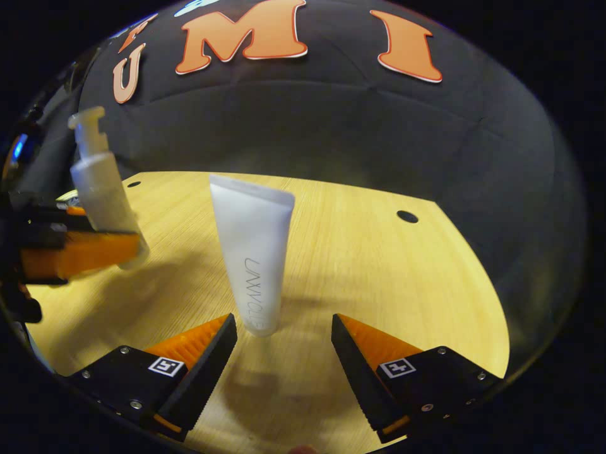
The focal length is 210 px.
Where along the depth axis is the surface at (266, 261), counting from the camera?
11.1 cm
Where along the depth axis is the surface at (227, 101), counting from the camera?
39.8 cm
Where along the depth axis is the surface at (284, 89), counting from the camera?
36.5 cm
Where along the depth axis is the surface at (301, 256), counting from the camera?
29.9 cm
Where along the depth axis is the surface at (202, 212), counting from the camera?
38.1 cm
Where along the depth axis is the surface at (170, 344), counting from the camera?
8.1 cm
